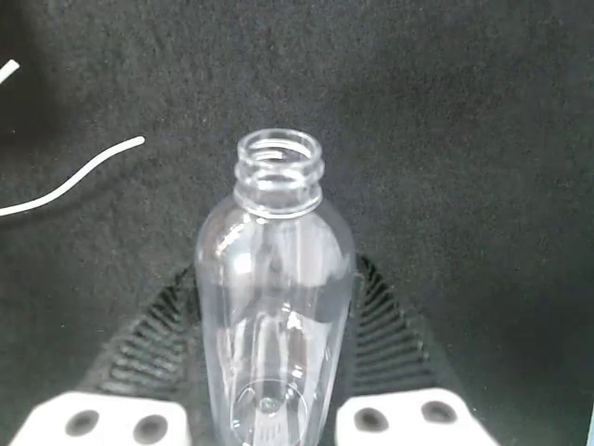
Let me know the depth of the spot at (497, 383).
213 millimetres.
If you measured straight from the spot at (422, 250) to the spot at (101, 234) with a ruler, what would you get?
157 millimetres.
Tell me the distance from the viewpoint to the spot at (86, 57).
193 millimetres.
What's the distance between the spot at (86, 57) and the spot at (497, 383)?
252 millimetres.
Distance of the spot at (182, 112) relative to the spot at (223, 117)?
19 millimetres.
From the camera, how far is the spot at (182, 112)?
195 millimetres.
